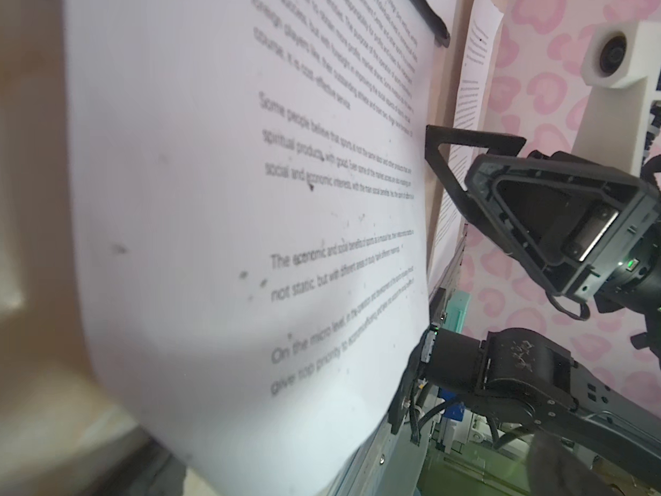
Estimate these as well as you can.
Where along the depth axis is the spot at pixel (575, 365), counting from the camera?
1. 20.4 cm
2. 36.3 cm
2
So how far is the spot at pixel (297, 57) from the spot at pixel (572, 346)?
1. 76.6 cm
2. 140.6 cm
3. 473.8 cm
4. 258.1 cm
1
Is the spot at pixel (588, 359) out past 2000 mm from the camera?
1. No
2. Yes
1
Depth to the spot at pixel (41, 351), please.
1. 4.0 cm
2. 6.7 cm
2
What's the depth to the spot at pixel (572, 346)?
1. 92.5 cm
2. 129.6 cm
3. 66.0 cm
3
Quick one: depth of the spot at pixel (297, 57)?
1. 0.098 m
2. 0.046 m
1
